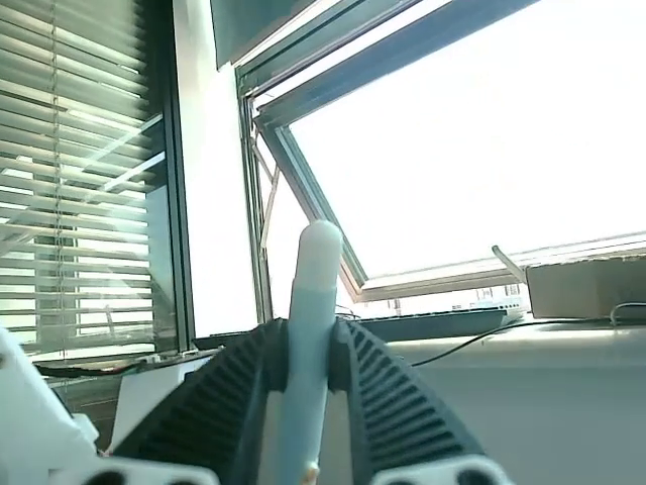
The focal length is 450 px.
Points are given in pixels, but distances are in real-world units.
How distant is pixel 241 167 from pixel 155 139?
0.542 ft

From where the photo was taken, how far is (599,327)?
1.219 ft

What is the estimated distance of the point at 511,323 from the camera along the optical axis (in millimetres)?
425

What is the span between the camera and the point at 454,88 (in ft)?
2.567

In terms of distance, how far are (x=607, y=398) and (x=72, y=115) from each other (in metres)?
0.776

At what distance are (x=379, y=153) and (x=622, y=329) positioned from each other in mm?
614

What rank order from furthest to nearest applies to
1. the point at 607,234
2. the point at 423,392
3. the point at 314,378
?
the point at 607,234 > the point at 314,378 > the point at 423,392

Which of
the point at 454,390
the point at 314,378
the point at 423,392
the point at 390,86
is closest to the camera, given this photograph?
the point at 423,392

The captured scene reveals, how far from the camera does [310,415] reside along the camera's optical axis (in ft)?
0.400

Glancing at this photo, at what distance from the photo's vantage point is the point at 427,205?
0.885 metres

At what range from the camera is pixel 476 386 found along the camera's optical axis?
449 millimetres

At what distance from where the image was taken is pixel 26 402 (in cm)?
12.8

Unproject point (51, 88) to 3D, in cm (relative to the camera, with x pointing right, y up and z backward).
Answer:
(-42.2, 23.0, -67.9)

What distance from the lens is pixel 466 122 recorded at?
2.596ft

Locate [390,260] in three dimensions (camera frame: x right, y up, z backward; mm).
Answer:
(118, -37, -981)

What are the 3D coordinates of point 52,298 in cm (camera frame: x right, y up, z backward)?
(-40.6, -8.0, -65.7)

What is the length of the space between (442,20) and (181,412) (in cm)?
77.9

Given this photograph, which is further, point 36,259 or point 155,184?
point 155,184

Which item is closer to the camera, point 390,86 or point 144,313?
point 144,313

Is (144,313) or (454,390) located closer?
(454,390)

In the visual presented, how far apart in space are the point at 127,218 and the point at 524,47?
686 millimetres

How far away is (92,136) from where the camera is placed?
2.351 ft

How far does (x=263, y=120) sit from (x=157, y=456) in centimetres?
89.9
